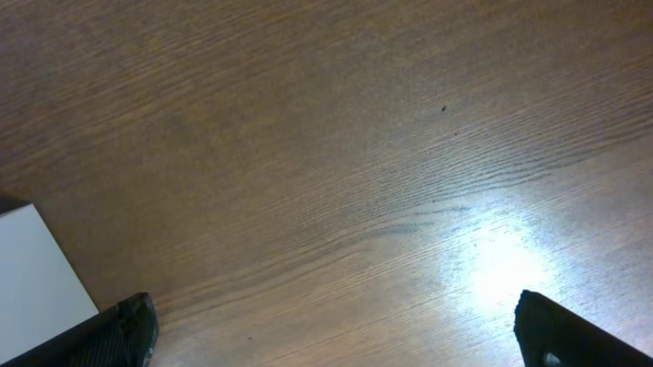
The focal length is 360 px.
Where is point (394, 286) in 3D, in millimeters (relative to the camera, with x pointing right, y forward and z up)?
(63, 326, -95)

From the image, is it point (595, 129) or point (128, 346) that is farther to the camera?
point (595, 129)

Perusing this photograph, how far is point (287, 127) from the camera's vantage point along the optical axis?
28.3 centimetres

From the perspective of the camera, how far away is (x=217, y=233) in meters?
0.301

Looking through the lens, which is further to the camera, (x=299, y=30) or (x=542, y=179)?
(x=542, y=179)

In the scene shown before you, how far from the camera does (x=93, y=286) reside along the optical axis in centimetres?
30.5

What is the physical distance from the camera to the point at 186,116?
275 millimetres

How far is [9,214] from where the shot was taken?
0.853 feet

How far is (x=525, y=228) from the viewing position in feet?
1.054

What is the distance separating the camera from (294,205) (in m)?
0.300

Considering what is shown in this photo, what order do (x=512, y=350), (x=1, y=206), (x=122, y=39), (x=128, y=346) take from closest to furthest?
(x=128, y=346) < (x=122, y=39) < (x=1, y=206) < (x=512, y=350)

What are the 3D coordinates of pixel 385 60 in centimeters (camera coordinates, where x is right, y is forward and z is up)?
(4.6, 27.5, 9.5)

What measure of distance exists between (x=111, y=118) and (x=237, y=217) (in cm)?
12.3

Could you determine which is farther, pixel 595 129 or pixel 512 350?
pixel 512 350

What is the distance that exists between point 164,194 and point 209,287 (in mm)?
91

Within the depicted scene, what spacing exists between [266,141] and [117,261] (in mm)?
164

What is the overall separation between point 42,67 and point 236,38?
14.3 cm

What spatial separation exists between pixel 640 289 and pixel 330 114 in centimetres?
35.3

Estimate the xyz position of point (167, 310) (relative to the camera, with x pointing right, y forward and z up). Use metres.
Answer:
(-0.142, 0.316, -0.113)

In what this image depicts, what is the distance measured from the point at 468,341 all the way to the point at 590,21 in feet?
0.988

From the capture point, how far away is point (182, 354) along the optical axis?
1.079 feet

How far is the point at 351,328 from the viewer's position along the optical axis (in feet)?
1.097

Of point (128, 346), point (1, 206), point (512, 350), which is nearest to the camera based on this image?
point (128, 346)
